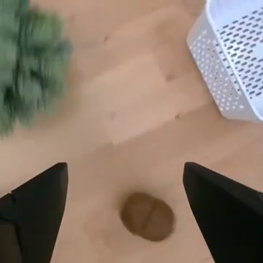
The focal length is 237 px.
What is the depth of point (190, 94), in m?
0.307
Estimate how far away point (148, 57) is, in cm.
30.6
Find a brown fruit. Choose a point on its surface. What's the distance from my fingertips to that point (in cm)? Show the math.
Where the fingertips would meet: at (128, 175), depth ≈ 11.0 cm
Brown fruit: at (148, 218), depth ≈ 30.7 cm
Ahead = object depth - fingertip depth = 30.7 - 11.0 = 19.7 cm
Right of the fingertips ≈ 4.5 cm
Down from the fingertips ≈ 9.1 cm
Distance = √(ahead² + right² + down²) = √(19.7² + 4.5² + 9.1²) = 22.2 cm
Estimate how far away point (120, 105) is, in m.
0.306
